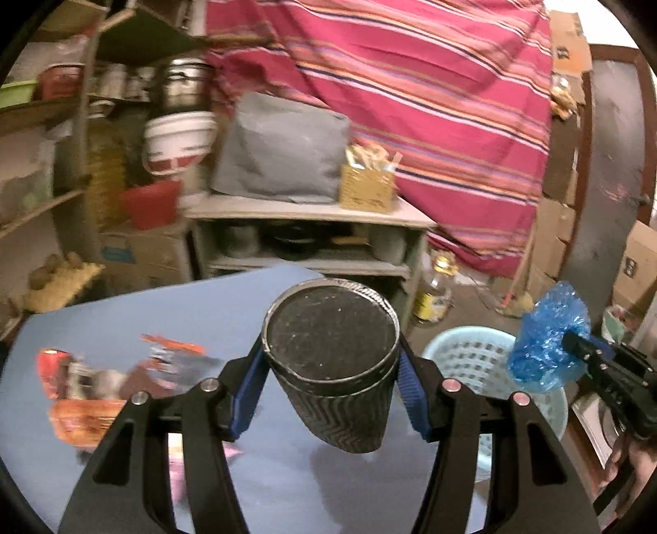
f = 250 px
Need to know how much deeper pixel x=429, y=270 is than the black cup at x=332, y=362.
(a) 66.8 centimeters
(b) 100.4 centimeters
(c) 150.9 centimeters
b
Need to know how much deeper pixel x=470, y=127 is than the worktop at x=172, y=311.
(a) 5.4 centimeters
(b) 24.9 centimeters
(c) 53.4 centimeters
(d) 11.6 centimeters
c
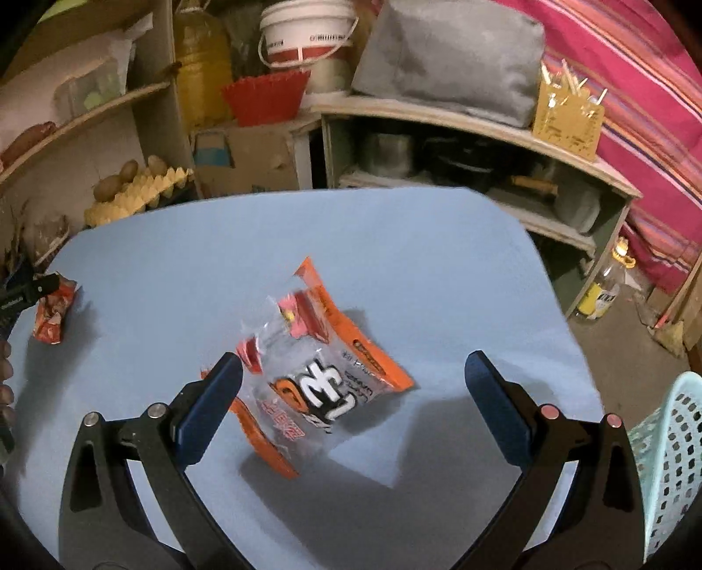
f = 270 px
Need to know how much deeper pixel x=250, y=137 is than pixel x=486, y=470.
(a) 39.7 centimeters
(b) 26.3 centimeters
a
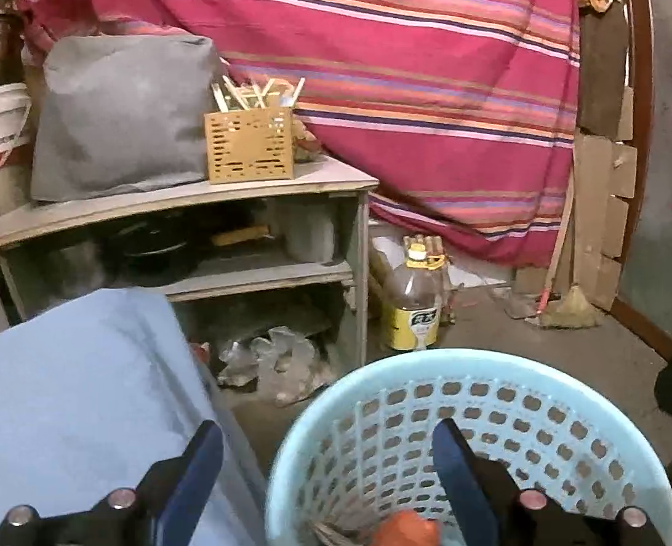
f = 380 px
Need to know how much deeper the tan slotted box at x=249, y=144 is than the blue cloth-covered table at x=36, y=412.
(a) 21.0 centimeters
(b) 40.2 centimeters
b
